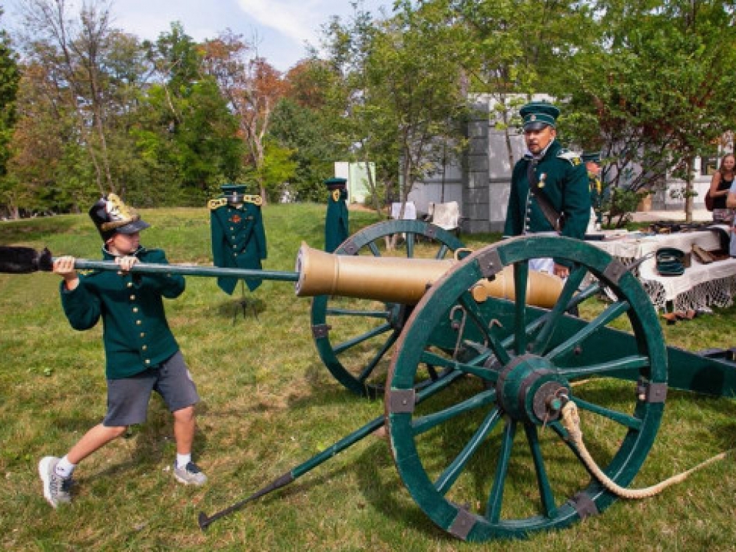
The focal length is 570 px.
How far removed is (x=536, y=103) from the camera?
152 inches

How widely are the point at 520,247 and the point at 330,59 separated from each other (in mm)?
10039

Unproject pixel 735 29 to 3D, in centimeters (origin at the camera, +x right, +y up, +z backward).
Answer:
(672, 450, -1048)

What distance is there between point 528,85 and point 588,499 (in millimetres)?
9396

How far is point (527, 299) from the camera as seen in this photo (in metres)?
3.03

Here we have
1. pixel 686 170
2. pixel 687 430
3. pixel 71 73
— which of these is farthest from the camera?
pixel 71 73

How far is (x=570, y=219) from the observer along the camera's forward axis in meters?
3.87

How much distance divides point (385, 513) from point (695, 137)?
8898 mm

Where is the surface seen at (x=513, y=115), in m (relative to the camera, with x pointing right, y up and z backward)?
(2.83, 3.13, -11.17)

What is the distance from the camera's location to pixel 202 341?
19.6ft

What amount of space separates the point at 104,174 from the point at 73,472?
91.5 feet

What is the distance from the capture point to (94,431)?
10.0 ft

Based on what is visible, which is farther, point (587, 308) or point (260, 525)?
point (587, 308)

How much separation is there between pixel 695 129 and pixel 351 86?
6052 mm

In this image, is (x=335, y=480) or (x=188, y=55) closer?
(x=335, y=480)

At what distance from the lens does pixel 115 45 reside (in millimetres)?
31672

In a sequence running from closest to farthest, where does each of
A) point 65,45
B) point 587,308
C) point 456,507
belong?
point 456,507 → point 587,308 → point 65,45

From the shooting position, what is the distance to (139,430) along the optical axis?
3.96m

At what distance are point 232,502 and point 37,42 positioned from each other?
24.5 metres

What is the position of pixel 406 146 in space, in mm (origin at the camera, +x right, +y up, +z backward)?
(780, 2606, -11570)

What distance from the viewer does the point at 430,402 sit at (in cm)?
400

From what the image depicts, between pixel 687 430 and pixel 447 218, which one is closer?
pixel 687 430

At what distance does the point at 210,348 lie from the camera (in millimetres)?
5723
